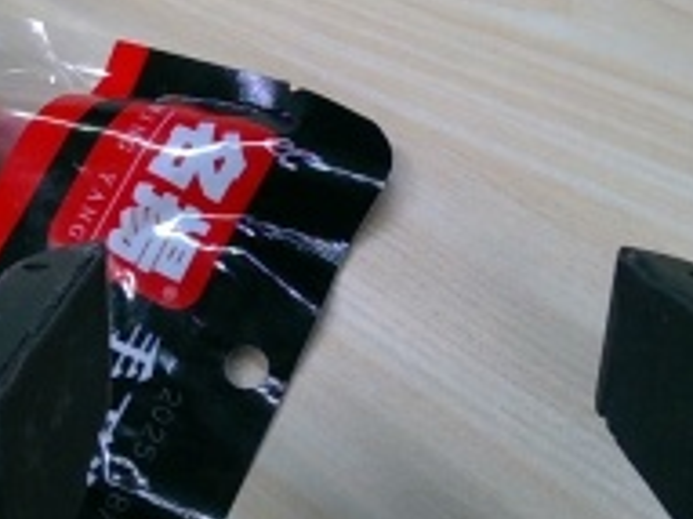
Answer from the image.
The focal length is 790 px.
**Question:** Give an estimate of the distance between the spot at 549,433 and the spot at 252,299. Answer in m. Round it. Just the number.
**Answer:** 0.06

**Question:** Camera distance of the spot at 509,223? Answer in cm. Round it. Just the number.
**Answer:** 16

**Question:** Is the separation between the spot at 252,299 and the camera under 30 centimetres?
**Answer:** yes

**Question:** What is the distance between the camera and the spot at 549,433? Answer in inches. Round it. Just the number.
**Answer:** 6

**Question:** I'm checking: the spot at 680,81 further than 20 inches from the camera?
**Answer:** no

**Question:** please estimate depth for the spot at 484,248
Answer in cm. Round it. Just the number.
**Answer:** 16

